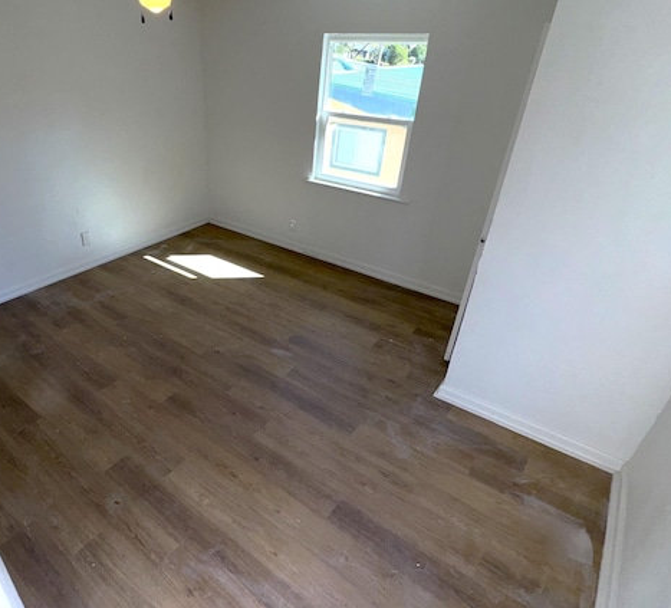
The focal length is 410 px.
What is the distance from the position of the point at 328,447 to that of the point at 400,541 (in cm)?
55

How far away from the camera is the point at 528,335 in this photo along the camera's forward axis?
6.85 ft

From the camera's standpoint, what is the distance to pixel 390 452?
6.89 ft

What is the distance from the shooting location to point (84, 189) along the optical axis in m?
3.35

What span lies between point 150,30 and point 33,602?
379 cm

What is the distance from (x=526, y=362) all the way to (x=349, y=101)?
2.49 meters

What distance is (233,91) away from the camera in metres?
3.82

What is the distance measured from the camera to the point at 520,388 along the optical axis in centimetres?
221

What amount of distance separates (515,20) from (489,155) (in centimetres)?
80

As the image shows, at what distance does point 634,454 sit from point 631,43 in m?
1.80

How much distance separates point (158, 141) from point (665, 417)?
416cm

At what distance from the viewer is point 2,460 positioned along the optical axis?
1.93 metres

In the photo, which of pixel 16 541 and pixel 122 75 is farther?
pixel 122 75

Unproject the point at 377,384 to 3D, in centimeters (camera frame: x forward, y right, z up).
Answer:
(254, 26, -49)

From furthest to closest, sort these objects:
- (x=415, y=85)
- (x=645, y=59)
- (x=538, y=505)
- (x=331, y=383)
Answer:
(x=415, y=85) > (x=331, y=383) > (x=538, y=505) > (x=645, y=59)

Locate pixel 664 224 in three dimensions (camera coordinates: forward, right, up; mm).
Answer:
(1595, 1303, 313)

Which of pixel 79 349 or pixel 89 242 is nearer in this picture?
pixel 79 349

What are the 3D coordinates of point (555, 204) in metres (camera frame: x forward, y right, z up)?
(1.79, 0.97, 0.44)

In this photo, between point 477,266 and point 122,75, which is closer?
point 477,266

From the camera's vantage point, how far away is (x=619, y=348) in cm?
187

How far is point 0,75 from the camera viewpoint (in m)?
2.68

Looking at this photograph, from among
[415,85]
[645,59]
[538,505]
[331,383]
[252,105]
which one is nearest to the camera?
[645,59]

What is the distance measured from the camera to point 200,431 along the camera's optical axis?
2.13m
